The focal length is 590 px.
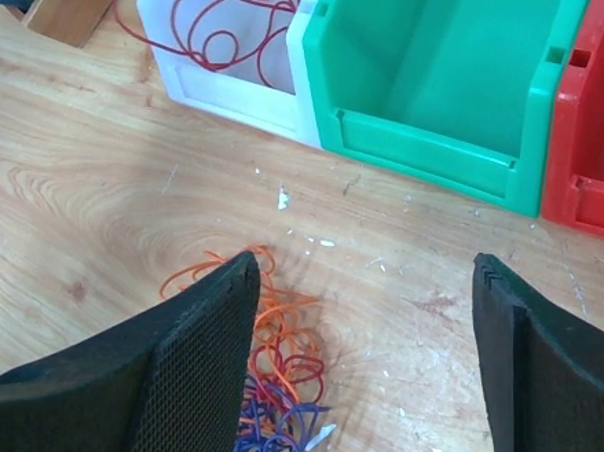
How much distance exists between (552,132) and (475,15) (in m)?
0.13

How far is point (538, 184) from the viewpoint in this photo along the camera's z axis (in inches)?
9.38

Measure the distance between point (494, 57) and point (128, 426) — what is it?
0.929 ft

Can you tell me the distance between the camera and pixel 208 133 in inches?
15.95

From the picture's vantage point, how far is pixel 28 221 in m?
0.48

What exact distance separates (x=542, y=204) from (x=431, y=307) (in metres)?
0.09

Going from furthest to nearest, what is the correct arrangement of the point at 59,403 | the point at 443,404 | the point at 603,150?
the point at 443,404 > the point at 603,150 > the point at 59,403

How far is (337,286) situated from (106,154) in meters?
0.22

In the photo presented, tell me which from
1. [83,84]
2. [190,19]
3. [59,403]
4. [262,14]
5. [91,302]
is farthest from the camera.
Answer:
[83,84]

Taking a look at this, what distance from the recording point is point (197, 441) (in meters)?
0.10

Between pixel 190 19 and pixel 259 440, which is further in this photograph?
pixel 190 19

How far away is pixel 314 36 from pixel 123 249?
224mm

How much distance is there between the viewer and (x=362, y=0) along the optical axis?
0.925ft

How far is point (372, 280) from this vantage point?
32.2 centimetres

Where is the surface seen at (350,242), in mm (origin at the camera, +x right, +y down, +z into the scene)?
(28, 9, 334)

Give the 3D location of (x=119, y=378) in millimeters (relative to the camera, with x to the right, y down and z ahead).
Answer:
(-22, 19, 78)

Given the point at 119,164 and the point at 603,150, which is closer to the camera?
the point at 603,150

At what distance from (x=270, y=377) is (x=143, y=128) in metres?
0.20

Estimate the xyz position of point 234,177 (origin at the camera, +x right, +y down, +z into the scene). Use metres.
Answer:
(-0.041, -0.031, 0.386)

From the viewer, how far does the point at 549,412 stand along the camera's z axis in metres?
0.07

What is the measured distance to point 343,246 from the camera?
1.102 feet

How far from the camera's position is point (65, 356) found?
91mm

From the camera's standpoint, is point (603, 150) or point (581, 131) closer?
point (581, 131)
